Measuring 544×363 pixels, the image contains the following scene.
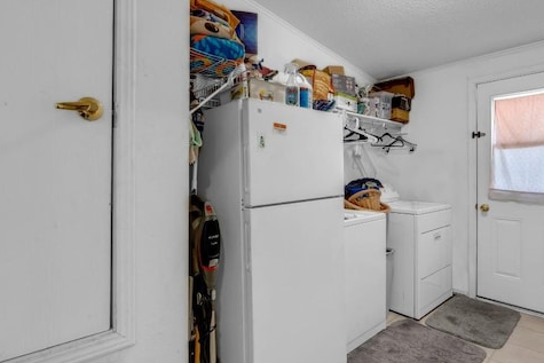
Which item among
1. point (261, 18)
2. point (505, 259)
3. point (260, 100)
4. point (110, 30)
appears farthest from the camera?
point (505, 259)

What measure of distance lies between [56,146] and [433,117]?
343cm

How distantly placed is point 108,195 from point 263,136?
741 mm

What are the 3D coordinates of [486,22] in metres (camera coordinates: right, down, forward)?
(1.67, -1.25, 2.25)

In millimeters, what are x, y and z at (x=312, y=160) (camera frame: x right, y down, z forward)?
(217, -118, 1583)

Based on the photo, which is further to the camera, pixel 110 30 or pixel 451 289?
pixel 451 289

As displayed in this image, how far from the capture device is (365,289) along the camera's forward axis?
7.12 ft

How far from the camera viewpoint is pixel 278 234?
1.41 meters

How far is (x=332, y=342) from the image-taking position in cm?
172

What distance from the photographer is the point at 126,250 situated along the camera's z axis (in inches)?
32.0

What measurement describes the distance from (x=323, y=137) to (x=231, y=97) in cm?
57

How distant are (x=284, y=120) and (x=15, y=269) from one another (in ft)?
3.76

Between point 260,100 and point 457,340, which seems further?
point 457,340

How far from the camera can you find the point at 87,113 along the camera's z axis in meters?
0.74

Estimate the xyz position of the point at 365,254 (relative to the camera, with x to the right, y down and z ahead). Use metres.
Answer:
(0.69, 0.54, 2.16)

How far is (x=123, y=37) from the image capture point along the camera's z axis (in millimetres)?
801

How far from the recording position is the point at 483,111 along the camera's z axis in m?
2.87

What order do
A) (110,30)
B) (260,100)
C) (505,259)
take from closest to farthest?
1. (110,30)
2. (260,100)
3. (505,259)

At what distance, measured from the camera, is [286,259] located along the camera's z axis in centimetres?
145

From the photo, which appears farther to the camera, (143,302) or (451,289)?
(451,289)

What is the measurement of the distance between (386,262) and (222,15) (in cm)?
230

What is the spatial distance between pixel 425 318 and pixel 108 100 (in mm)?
2886

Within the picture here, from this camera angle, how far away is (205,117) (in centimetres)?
149
